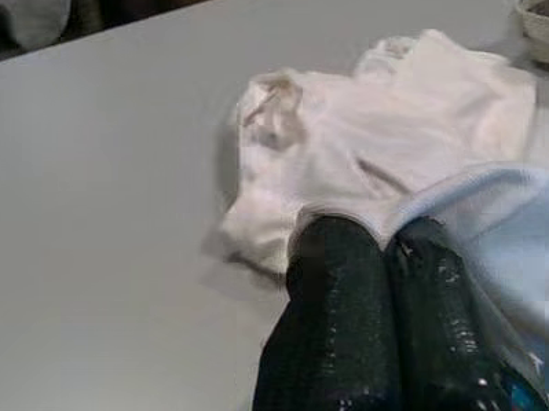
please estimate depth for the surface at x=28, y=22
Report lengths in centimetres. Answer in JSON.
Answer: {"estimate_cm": 123}
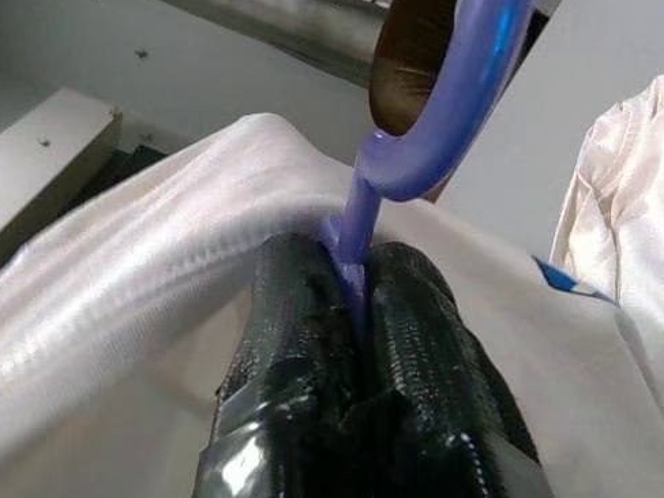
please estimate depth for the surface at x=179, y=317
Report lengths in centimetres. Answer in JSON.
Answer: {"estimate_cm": 9}
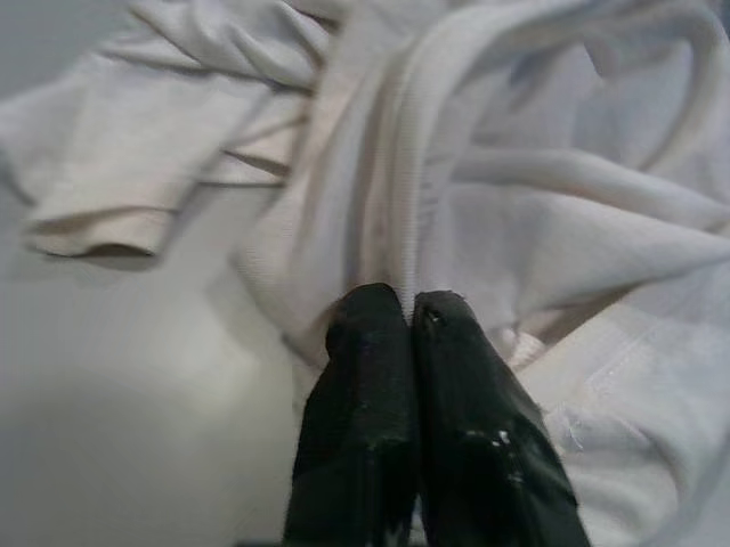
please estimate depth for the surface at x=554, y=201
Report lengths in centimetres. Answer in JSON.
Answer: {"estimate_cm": 11}
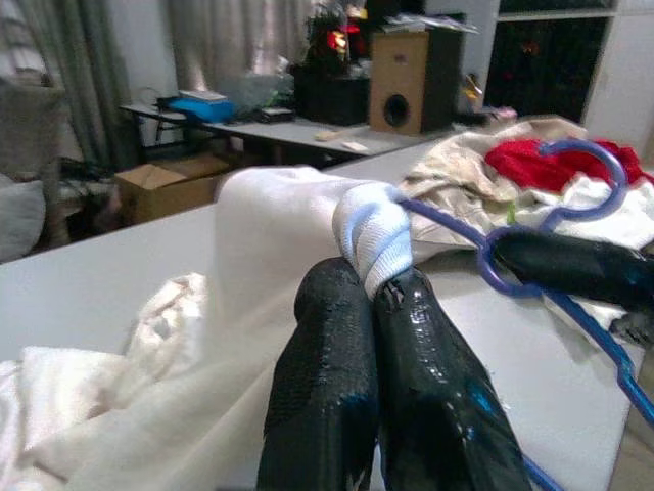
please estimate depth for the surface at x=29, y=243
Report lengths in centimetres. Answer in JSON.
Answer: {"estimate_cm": 113}
